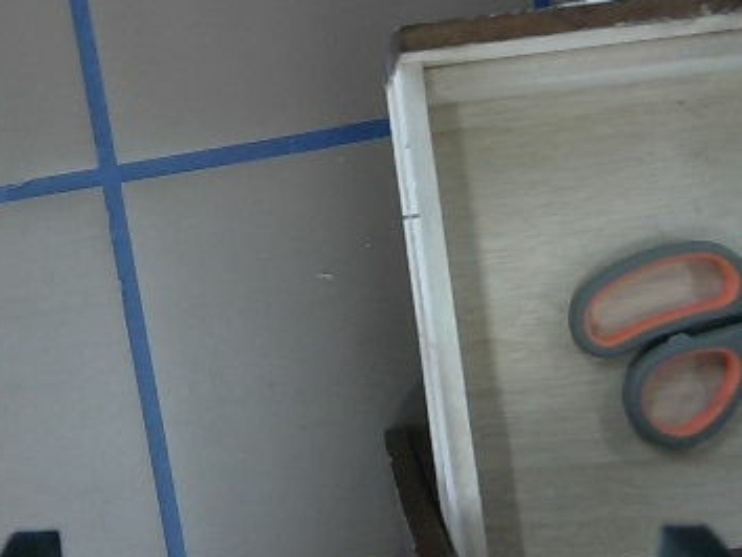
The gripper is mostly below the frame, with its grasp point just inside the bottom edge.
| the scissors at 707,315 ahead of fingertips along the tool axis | 22 cm. |
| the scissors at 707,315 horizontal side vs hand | Right. |
